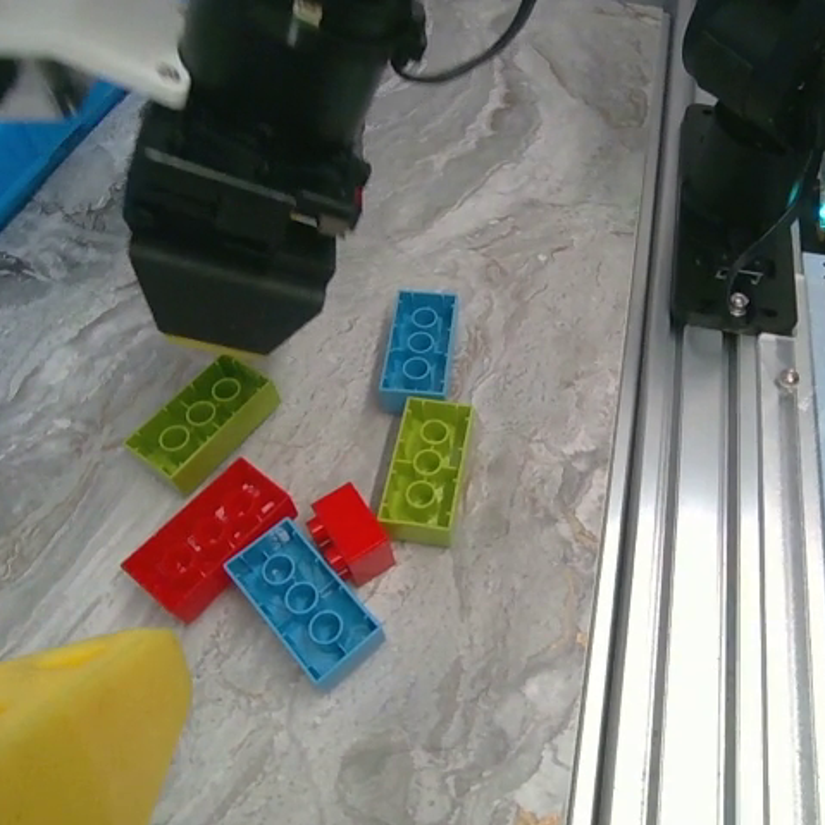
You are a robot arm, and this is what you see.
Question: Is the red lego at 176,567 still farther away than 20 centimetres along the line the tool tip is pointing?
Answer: No.

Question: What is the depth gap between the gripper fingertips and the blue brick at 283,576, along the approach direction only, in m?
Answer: About 0.154 metres.

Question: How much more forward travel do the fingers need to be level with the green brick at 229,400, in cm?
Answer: About 21.4 centimetres.

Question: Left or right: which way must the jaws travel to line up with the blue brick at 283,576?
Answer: Left.

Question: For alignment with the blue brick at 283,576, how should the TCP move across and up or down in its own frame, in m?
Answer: Left 0.098 metres / down 0.110 metres.

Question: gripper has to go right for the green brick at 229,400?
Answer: No.

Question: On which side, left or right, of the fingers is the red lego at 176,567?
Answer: Left.

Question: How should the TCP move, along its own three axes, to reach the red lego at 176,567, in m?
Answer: Left 0.139 metres / down 0.102 metres / forward 0.148 metres.

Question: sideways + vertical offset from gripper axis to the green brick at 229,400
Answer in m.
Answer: Left 0.134 metres / down 0.057 metres.

